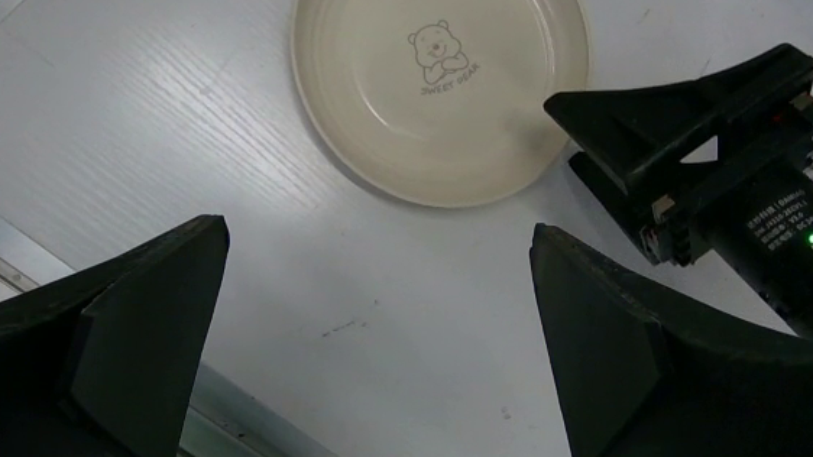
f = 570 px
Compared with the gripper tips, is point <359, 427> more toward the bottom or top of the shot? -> Bottom
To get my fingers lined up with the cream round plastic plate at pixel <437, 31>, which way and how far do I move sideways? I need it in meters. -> Right by 0.030 meters
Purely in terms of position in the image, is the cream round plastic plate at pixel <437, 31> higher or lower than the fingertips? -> Higher
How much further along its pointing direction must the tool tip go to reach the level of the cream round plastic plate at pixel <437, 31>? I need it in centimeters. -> 22.8 centimeters
